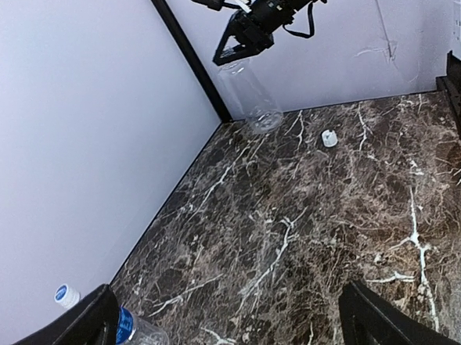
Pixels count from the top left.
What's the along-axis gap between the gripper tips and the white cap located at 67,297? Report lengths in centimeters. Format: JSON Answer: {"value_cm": 11.1}
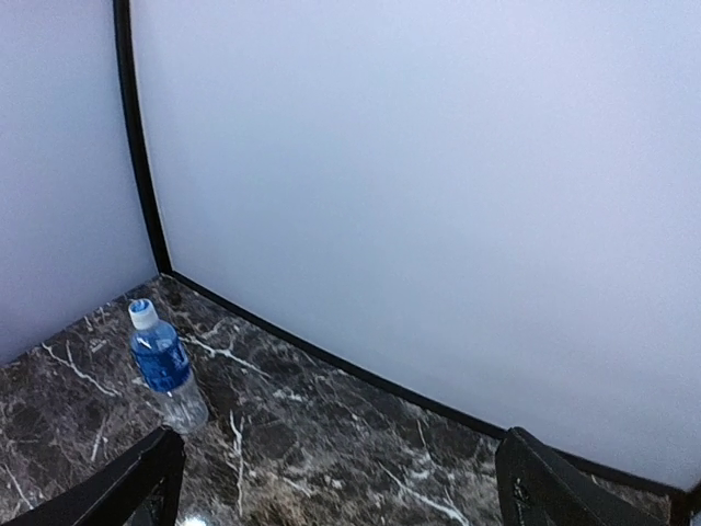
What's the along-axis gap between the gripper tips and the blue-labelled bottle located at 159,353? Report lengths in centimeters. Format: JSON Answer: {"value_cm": 25.1}
